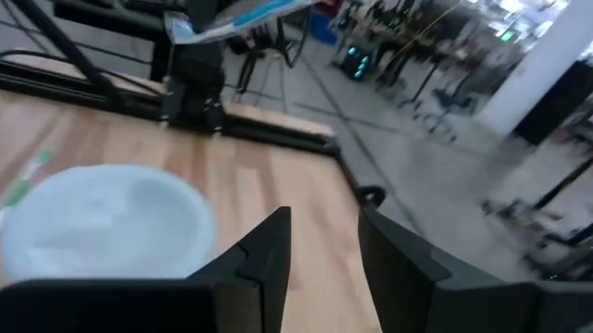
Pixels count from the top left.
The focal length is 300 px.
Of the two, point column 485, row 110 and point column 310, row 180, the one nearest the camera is point column 310, row 180.
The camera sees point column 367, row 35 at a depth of 5.1 m.
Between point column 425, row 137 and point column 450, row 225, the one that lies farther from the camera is point column 425, row 137.
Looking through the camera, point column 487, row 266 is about 2.3 m away.
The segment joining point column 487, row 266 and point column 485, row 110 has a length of 4.2 m.
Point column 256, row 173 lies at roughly 0.6 m from the camera.
